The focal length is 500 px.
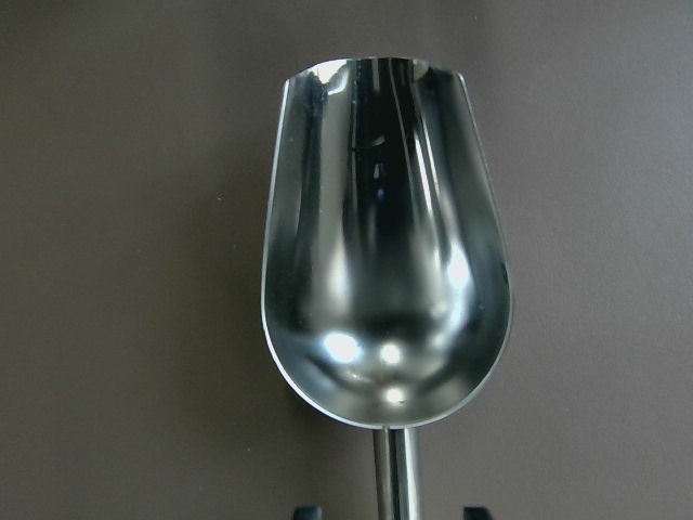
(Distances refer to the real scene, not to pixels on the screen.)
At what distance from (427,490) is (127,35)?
264 mm

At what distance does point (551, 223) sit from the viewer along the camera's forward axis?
23.6 centimetres

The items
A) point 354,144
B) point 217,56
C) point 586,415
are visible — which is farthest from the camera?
point 217,56

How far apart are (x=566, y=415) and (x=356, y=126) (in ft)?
0.527

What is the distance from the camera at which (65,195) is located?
9.64 inches

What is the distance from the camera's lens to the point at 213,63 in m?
0.249

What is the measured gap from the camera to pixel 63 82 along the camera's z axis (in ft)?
0.821

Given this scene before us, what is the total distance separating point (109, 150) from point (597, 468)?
0.900 feet

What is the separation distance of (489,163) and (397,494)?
15.6 centimetres

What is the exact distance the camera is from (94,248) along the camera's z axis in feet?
0.794

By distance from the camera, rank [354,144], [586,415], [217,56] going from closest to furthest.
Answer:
[354,144]
[586,415]
[217,56]

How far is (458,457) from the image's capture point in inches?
8.97

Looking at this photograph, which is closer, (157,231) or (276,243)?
(276,243)

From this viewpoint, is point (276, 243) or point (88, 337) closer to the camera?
point (276, 243)

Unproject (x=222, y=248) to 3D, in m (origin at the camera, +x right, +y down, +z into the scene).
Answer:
(-0.060, -0.005, 0.240)

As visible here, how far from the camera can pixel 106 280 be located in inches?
9.47

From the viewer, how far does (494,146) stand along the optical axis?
240 mm

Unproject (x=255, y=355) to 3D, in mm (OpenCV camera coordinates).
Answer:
(-44, 46, 235)

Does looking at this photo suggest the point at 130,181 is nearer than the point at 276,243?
No

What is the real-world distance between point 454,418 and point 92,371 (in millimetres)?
171

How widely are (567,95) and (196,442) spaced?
241 millimetres

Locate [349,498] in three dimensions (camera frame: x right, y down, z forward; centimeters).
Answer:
(0.1, 10.9, 22.8)

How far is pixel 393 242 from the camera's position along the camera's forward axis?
0.181 m
